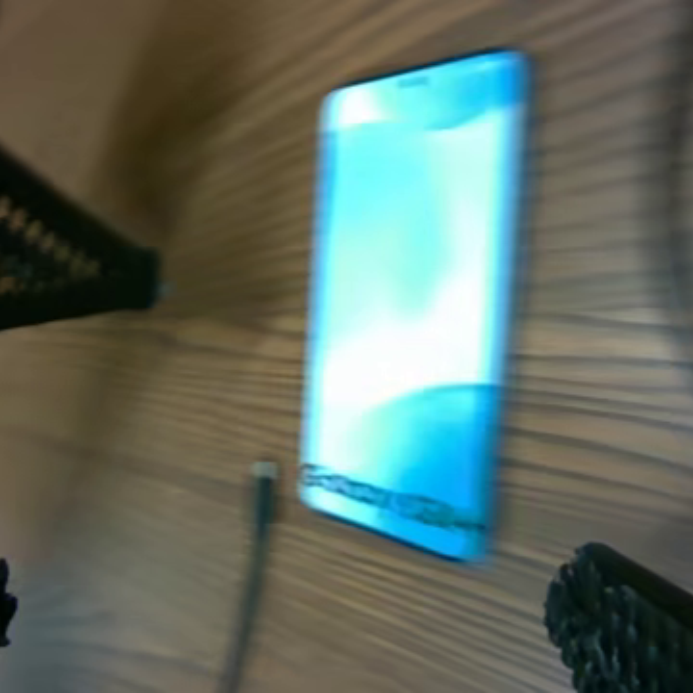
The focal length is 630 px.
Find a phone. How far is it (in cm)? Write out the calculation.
Position in the image: (426, 124)
Edge pixels: (398, 538), (426, 67)
Apparent size = sqrt((426 - 398)^2 + (538 - 67)^2) = 472 px
True size ≈ 15.5 cm
Depth = focal length * true size / apparent size = 630 * 15.5 / 472 = 20.7 cm
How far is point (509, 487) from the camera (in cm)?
18.8
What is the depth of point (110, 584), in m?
0.343
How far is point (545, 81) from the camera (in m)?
0.180
